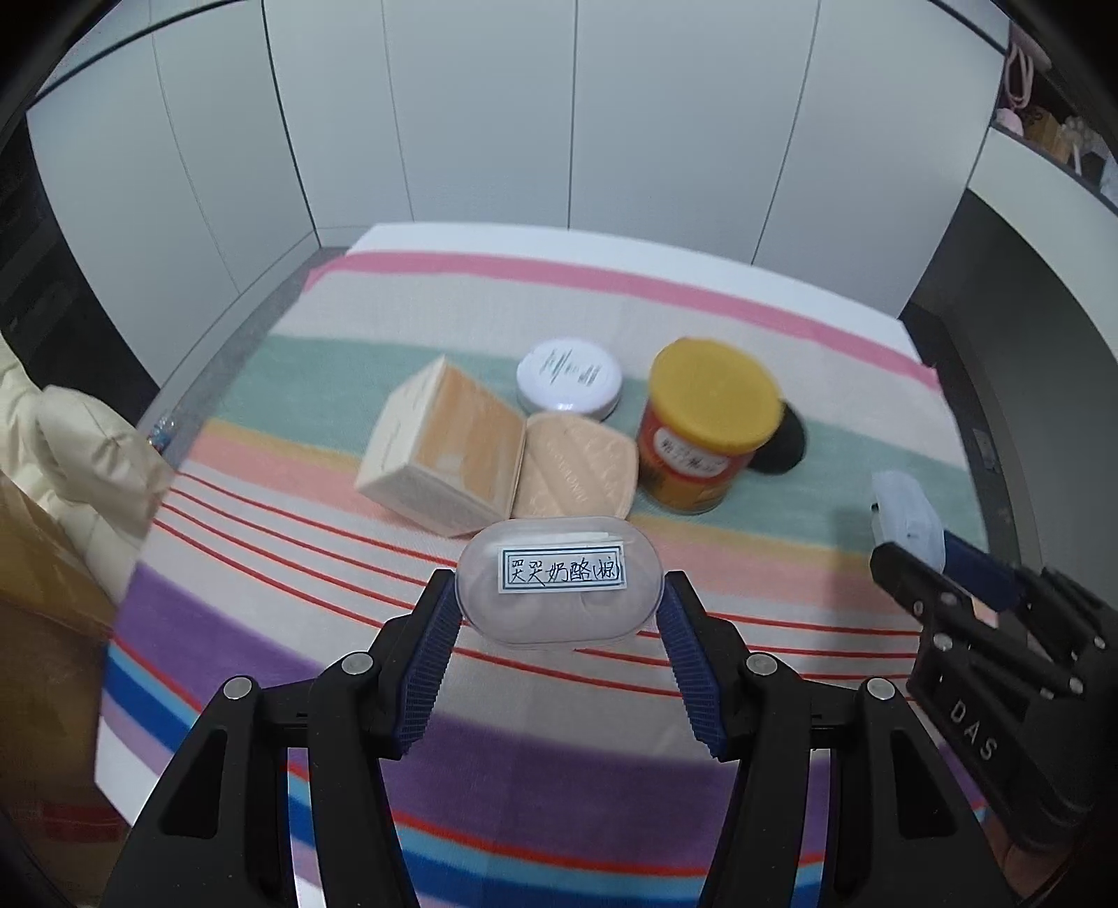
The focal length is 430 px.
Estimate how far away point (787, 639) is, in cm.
16.6
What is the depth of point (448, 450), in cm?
15.0
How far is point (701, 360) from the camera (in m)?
0.168
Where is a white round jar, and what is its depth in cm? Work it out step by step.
Pixel: (570, 378)
Endpoints: (516, 369), (622, 383)
Span in pixels = √((622 − 516)² + (383 − 369)²) = 107 px
Actual span ≈ 5.7 cm
Distance = focal length × actual span / span in pixels = 430 × 5.7 / 107 = 22.9 cm
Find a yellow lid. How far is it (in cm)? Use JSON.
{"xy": [706, 427], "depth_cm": 15.1}
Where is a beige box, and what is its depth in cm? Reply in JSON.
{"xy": [448, 448], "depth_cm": 15.0}
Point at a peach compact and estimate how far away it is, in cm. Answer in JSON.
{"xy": [577, 469], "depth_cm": 19.1}
